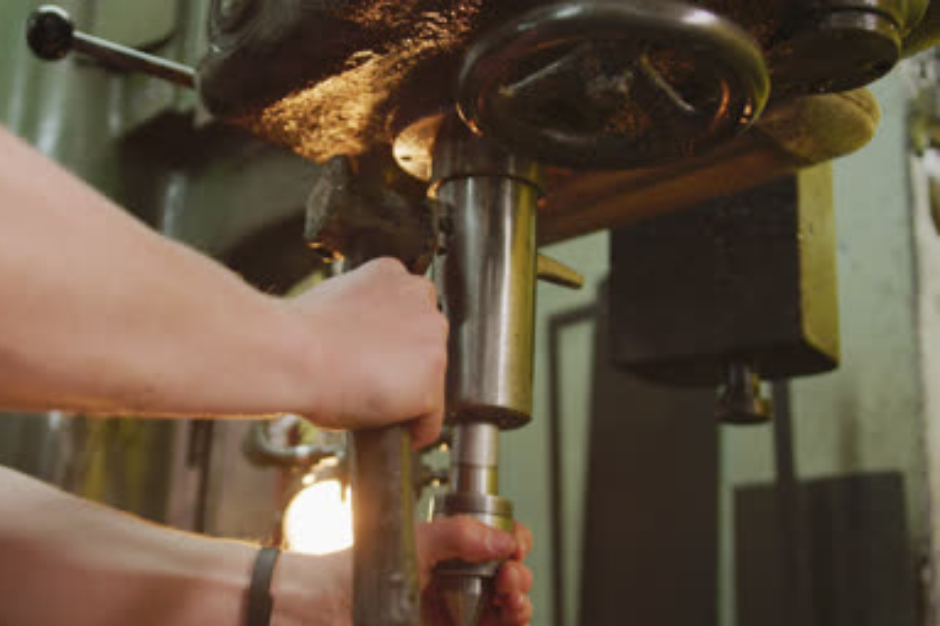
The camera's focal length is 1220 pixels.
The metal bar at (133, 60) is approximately 14 mm in width.
